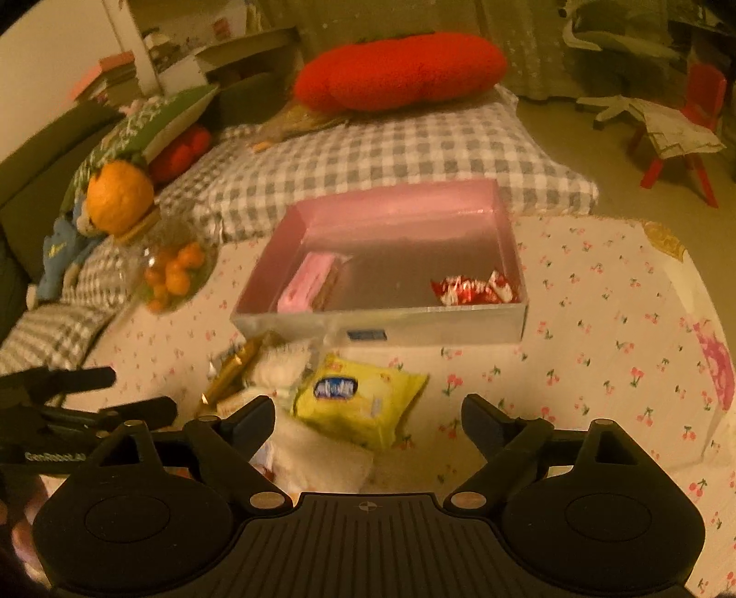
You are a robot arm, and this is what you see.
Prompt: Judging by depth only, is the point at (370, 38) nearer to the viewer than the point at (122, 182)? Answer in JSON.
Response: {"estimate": false}

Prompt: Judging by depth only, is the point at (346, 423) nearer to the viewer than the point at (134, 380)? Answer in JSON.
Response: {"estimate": true}

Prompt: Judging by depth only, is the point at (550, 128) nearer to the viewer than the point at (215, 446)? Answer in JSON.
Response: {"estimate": false}

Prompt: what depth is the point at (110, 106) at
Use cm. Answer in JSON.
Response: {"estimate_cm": 76.2}

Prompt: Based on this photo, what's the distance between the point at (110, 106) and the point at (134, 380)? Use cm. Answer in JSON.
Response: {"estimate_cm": 109.1}

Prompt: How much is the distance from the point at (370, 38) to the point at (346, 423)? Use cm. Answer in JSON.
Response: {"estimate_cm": 57.5}

